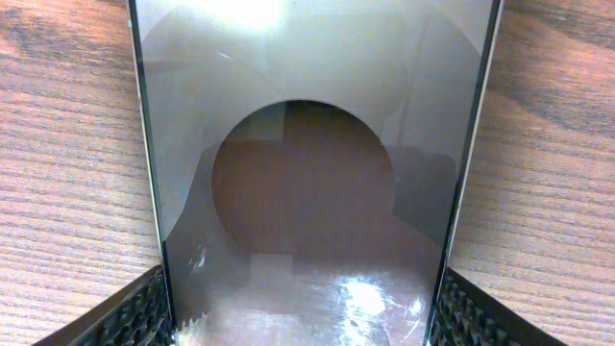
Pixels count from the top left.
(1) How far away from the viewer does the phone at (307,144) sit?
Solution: About 74 millimetres.
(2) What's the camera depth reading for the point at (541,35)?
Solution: About 73 millimetres.
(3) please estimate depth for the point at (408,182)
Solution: About 76 millimetres.
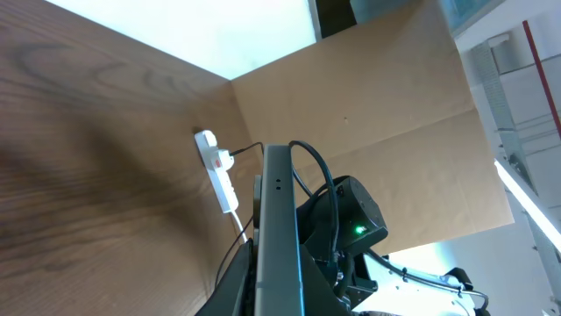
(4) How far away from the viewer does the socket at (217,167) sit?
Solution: About 679 millimetres.
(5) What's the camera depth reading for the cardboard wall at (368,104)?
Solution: About 997 millimetres.
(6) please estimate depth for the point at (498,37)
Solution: About 2864 millimetres.
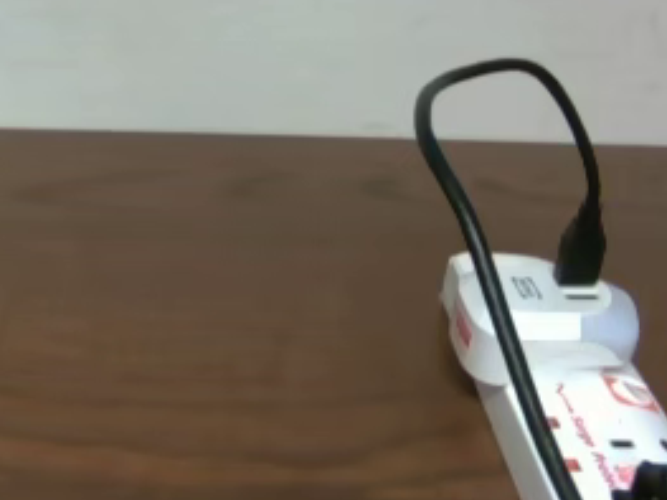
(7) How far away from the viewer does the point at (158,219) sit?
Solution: About 491 millimetres.
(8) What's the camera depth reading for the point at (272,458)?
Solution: About 331 millimetres.
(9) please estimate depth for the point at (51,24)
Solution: About 558 millimetres.
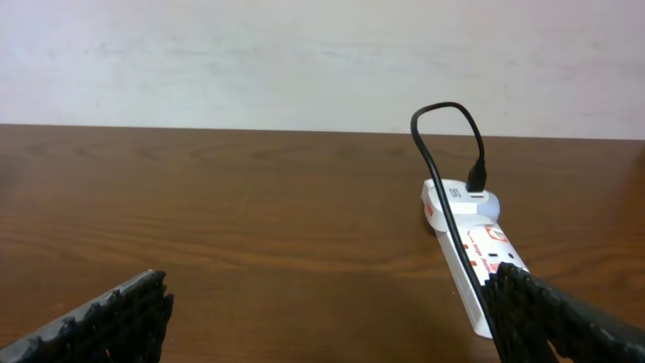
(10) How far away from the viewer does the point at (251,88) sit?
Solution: About 584 millimetres.
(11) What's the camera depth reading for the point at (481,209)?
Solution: About 322 millimetres.
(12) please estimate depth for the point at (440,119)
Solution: About 598 millimetres.
